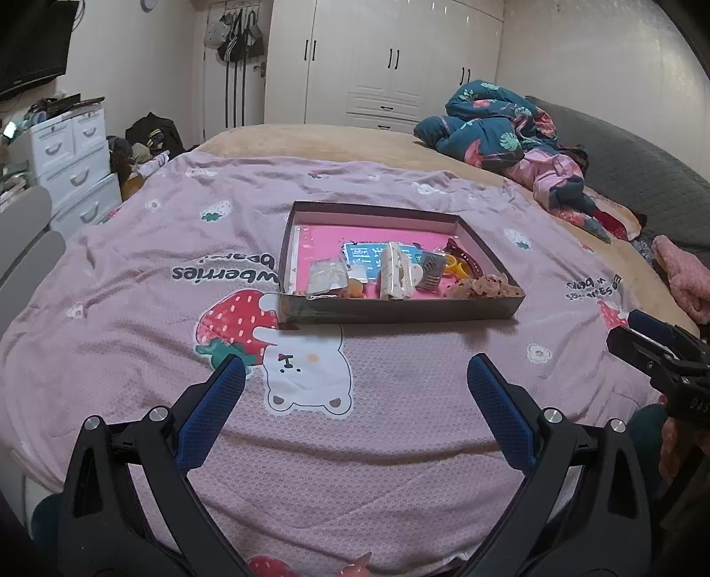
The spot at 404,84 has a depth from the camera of 2.150 meters.
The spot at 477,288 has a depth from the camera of 0.290 meters.
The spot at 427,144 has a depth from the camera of 1.392 meters.
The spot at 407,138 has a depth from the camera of 1.513 meters.
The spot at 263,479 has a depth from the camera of 0.149 meters.
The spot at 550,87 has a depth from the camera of 1.437 meters.
